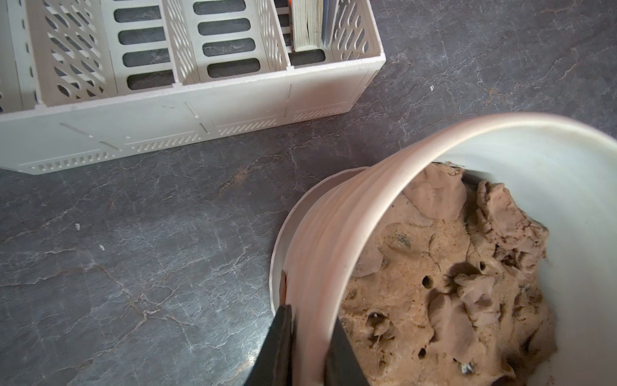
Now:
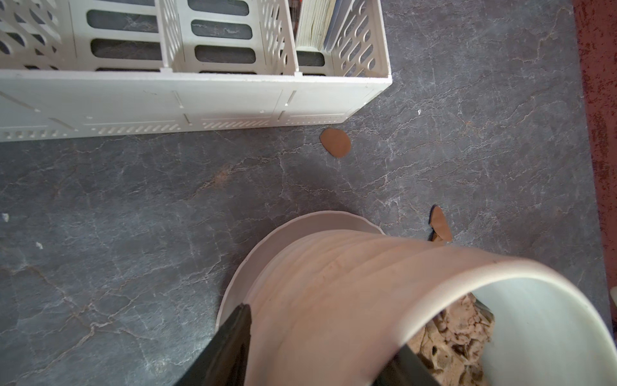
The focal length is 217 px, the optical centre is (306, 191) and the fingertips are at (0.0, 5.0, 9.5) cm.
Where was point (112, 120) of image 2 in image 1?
[145, 137]
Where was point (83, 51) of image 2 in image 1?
[122, 87]
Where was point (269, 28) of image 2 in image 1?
[267, 36]
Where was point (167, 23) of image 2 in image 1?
[178, 48]
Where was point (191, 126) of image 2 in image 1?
[209, 135]
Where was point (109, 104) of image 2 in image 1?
[139, 122]
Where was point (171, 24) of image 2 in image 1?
[182, 49]
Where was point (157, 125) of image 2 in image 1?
[181, 137]
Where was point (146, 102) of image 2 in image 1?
[167, 116]
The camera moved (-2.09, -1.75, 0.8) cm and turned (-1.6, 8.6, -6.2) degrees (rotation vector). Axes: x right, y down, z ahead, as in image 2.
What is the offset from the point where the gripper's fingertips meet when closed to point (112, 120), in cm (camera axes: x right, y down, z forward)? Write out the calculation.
In image 1: (145, 137)
Lens distortion: small
Corrected for the turn = (145, 137) rotated by (1.6, -8.6, 6.2) degrees = (94, 101)
Parallax in y = 101 − 120 = -19 px
Pixels from centre = 101 − 191 = -90 px
Depth = (focal length × move down − pixels from centre × move ahead) ÷ parallax = (217 × (-1.75) − (-90) × 0.8) ÷ (-19) = (-379.75 − (-72)) ÷ (-19) = -307.75 ÷ (-19) = 16.2 cm
Right of the camera ≈ -14.6 cm
Down from the camera ≈ -5.0 cm
Offset = (right, down, depth) − fingertips = (-14.6, -5.0, 16.2) − (0.0, 5.0, 9.5) = (-14.6, -10.0, 6.7) cm
Between the fingers? no
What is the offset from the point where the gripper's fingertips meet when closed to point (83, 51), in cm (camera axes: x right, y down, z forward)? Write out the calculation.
In image 1: (122, 87)
Lens distortion: small
Corrected for the turn = (122, 87) rotated by (1.6, -8.6, 6.2) degrees = (69, 38)
Parallax in x = 69 − 83 = -14 px
Pixels from centre = 69 − 306 = -237 px
Depth = (focal length × move right − pixels from centre × move ahead) ÷ parallax = (217 × (-2.09) − (-237) × 0.8) ÷ (-14) = (-453.53 − (-189.6)) ÷ (-14) = -263.93 ÷ (-14) = 18.9 cm
Right of the camera ≈ -19.6 cm
Down from the camera ≈ -11.5 cm
Offset = (right, down, depth) − fingertips = (-19.6, -11.5, 18.9) − (0.0, 5.0, 9.5) = (-19.6, -16.5, 9.4) cm
Between the fingers? no
